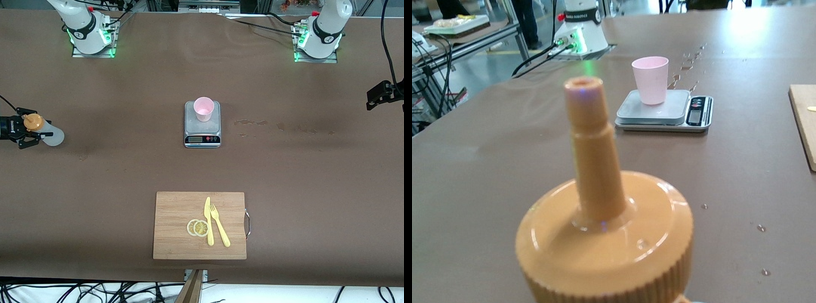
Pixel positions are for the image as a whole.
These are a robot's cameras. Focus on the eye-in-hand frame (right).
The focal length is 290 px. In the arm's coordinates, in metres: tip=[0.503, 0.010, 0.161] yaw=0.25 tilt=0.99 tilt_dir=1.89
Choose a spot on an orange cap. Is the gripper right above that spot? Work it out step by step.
Orange cap: at (606, 258)
Going straight down, the gripper lands at: (631, 289)
Error right in the picture ≈ 0.008 m, ignoring height (the point only appears left of the landing spot because of the viewpoint)
Error up in the picture ≈ -0.040 m, ignoring height (the point only appears above the landing spot because of the viewpoint)
Picture right, in the arm's axes = (cos(yaw), sin(yaw)) = (cos(0.25), sin(0.25)) = (0.969, 0.247)
Picture up, in the arm's axes = (-sin(yaw), cos(yaw)) = (-0.247, 0.969)
Move = error right * picture right + error up * picture up = 0.008 * (0.969, 0.247) + (-0.040) * (-0.247, 0.969) = (0.018, -0.037) m
New position = tip + move = (0.503, 0.010) + (0.018, -0.037) = (0.521, -0.027) m
Distance to move = sqrt(0.018^2 + (-0.037)^2) = 0.041 m
Lined up (within 0.02 m)? 0.041 >= 0.02, so no
